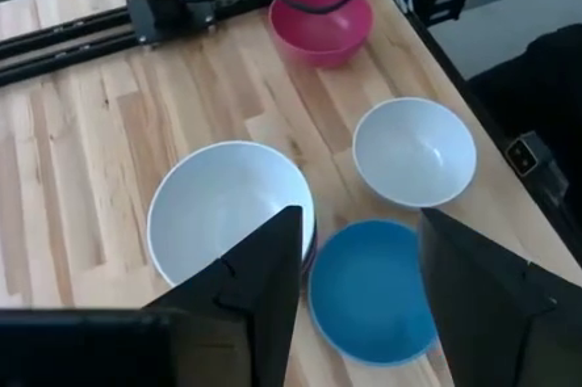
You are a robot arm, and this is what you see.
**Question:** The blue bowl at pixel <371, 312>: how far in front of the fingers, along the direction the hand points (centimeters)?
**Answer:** 30.2 centimeters

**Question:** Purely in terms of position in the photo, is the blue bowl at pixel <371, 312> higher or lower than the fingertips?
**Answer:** lower

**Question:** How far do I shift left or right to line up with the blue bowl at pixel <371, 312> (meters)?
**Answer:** right 0.038 meters

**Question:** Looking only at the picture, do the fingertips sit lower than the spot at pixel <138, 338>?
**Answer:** no

